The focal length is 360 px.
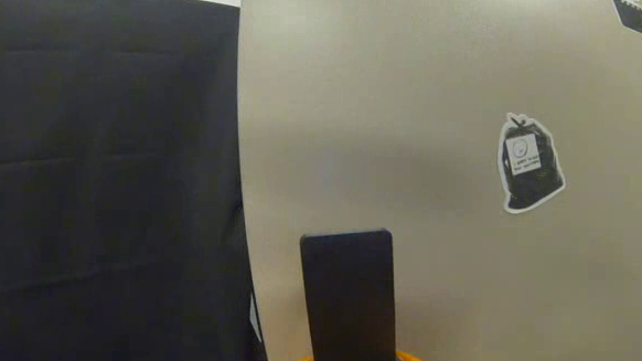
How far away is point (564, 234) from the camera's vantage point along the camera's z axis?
0.117 m

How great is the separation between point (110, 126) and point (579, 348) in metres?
0.761

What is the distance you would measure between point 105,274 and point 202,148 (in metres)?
0.369

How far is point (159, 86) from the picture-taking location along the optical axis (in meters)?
0.674

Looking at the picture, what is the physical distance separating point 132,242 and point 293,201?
0.641 m

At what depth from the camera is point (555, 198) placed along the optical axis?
11.8 centimetres

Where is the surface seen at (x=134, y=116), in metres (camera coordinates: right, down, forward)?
(-0.383, -0.153, 0.639)

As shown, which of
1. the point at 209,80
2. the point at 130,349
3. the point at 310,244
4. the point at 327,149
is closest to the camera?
the point at 310,244

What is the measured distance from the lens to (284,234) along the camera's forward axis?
13.1 centimetres

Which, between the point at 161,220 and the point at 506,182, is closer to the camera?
the point at 506,182

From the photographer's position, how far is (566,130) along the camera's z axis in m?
0.117

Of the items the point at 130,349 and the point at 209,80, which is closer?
the point at 130,349

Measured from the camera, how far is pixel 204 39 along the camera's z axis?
741 mm

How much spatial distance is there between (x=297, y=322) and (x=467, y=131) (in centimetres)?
10.7

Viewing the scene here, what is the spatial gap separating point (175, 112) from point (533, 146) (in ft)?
2.370

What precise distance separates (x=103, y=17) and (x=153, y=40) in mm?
141

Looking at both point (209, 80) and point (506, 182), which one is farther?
point (209, 80)

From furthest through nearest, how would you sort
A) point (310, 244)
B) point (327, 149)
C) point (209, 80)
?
point (209, 80)
point (327, 149)
point (310, 244)

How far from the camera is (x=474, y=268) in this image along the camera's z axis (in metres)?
0.122

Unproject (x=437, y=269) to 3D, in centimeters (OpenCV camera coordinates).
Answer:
(4.4, 3.8, 12.4)

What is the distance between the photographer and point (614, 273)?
11.2 cm

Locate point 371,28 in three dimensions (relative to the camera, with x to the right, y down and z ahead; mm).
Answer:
(18, -70, 129)

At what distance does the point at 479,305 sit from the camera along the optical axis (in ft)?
0.399
